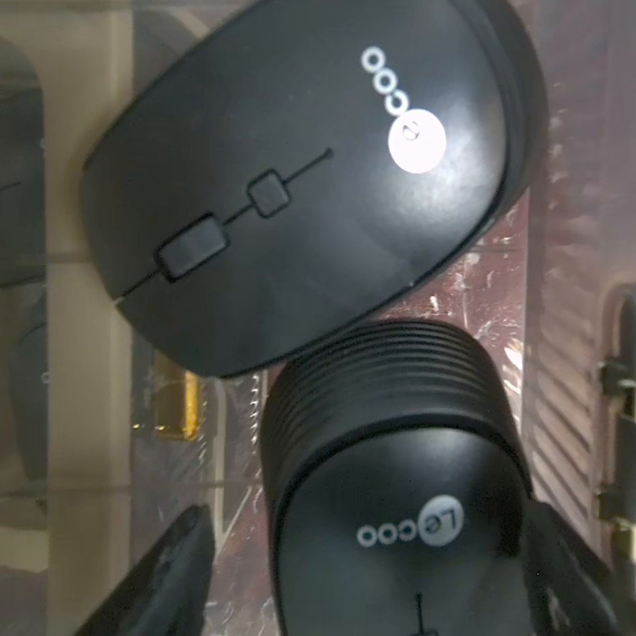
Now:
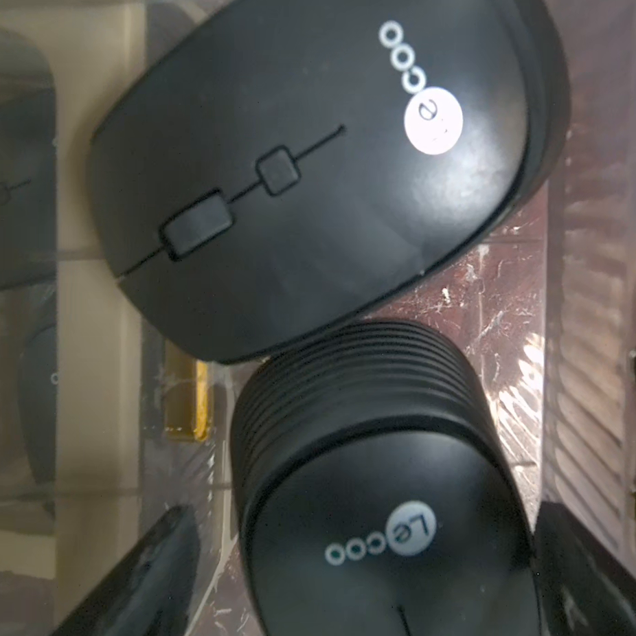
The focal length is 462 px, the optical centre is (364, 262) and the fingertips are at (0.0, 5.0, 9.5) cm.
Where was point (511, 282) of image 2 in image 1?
[500, 292]
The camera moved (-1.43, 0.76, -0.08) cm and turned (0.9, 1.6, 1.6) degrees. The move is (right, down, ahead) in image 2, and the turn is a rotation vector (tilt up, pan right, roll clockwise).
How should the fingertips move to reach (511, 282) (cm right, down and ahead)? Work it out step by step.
In image 1: (500, 292)
Lens distortion: small
Without the rotation = (500, 292) rotated by (-0.9, -1.6, -1.6) degrees = (487, 295)
Parallax in x = 487 - 511 = -24 px
Pixels from centre = 487 - 364 = 123 px
Depth = (focal length * move right - pixels from centre * move ahead) / parallax = (462 * (-1.43) - 123 * (-0.08)) / (-24) = (-660.66 - (-9.84)) / (-24) = -650.82 / (-24) = 27.1 cm
Right of the camera = (x - centre x) * depth / focal length = (511 - 364) * 27.1 / 462 = 8.6 cm
Down from the camera = (y - centre y) * depth / focal length = (282 - 262) * 27.1 / 462 = 1.2 cm
From the fingertips = (right, down, depth) - fingertips = (8.6, 1.2, 27.1) - (0.0, 5.0, 9.5) = (8.6, -3.8, 17.6) cm
If I closed now, would that point be between the fingertips? no
